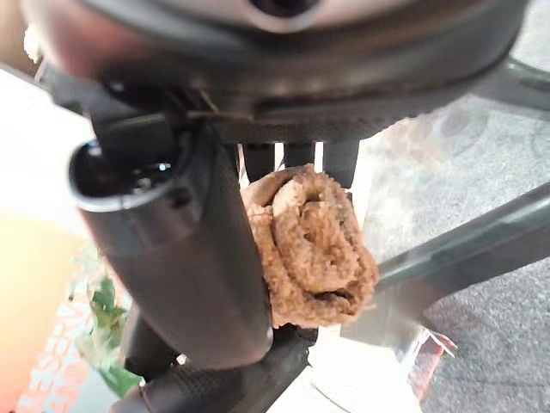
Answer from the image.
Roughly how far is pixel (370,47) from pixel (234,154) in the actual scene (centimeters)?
4.8cm.
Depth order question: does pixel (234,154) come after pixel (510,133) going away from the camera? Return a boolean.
False
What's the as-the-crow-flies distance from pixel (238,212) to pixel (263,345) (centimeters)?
4.9cm.
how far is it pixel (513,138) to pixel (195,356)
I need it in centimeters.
86.6cm.
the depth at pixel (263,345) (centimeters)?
9.1cm.
